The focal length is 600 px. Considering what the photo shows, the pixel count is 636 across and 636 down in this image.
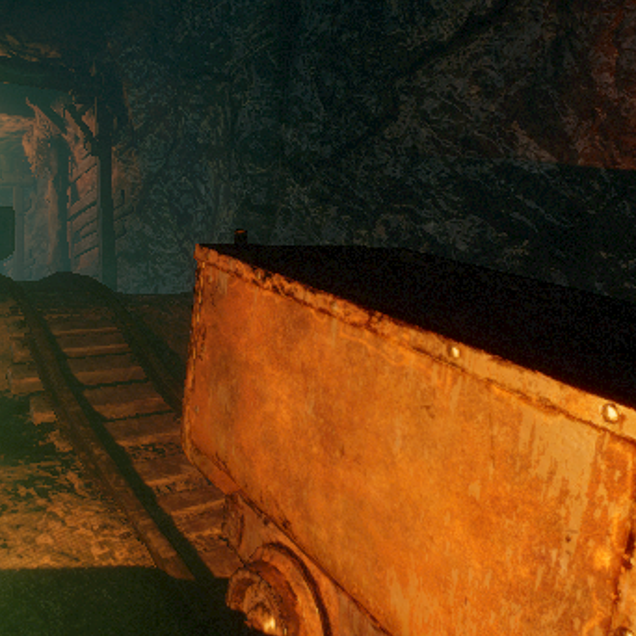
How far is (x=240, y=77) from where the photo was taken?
21.6ft

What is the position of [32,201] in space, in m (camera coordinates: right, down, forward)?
(-7.89, -3.19, 15.34)

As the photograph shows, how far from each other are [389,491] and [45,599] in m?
1.61

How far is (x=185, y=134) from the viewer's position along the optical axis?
8.02 metres

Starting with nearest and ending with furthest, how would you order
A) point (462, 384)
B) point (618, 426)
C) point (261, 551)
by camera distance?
point (618, 426) → point (462, 384) → point (261, 551)

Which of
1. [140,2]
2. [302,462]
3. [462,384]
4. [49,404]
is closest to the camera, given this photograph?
[462,384]

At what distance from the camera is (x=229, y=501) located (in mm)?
2383

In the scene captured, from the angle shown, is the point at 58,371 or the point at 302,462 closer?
the point at 302,462

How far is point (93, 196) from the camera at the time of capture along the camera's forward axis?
1015 centimetres

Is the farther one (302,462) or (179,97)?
(179,97)

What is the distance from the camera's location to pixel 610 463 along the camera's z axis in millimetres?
1037

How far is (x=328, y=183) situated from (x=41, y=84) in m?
5.58

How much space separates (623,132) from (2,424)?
164 inches

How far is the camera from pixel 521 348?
2.22m

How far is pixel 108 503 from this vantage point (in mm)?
2950

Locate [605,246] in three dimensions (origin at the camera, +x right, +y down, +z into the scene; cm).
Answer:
(184, -50, 408)

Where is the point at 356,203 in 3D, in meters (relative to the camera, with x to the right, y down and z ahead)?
(0.34, -1.10, 5.58)

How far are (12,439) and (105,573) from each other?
50.4 inches

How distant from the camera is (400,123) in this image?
16.8ft

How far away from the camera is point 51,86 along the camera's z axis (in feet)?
28.0

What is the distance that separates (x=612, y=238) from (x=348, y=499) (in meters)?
3.22

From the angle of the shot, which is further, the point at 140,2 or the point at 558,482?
the point at 140,2

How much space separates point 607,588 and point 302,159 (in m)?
5.28
